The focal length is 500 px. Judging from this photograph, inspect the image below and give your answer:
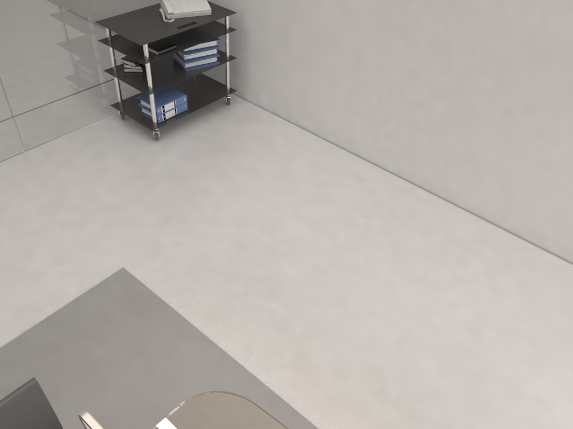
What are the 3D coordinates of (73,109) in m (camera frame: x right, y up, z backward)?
(-1.76, 0.87, -4.09)

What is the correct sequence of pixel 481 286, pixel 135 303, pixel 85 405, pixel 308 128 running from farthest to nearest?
pixel 308 128, pixel 481 286, pixel 135 303, pixel 85 405

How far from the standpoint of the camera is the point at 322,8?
12.2ft

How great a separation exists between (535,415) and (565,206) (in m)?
1.41

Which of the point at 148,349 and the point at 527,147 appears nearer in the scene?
the point at 148,349

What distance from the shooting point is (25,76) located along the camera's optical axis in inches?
144

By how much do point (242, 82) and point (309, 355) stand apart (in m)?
2.88

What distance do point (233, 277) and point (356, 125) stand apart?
67.8 inches

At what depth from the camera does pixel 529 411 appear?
2.59 metres

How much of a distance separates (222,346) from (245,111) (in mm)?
2521

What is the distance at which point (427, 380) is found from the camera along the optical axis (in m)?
2.69

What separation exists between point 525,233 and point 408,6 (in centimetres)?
179

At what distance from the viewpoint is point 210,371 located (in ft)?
8.64

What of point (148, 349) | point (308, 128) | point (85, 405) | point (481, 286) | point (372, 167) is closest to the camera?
point (85, 405)

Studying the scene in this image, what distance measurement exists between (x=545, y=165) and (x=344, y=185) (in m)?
1.40

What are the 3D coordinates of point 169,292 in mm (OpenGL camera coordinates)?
(-707, -473, -3007)

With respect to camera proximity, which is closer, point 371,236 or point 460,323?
point 460,323

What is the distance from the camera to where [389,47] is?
11.6ft

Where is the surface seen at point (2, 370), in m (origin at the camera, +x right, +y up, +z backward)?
(-1.46, -0.80, -2.56)

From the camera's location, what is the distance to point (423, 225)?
362cm

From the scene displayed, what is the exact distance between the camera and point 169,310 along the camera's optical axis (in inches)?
114

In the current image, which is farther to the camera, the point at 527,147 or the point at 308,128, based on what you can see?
the point at 308,128

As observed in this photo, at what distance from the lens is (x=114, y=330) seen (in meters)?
2.78
